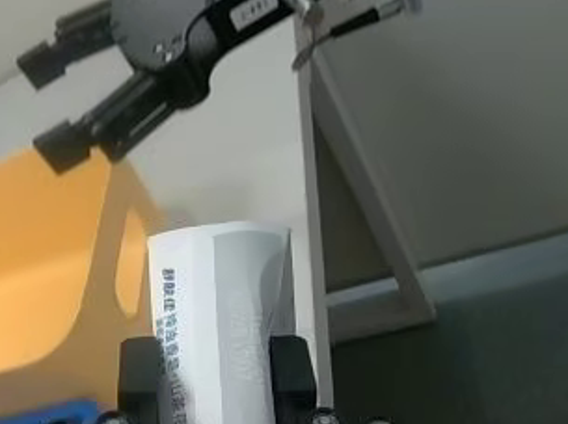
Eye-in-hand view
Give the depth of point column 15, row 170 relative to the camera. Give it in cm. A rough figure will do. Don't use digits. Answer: Fifty centimetres
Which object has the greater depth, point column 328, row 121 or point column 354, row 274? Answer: Point column 354, row 274
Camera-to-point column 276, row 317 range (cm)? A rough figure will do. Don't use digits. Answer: Seventeen centimetres
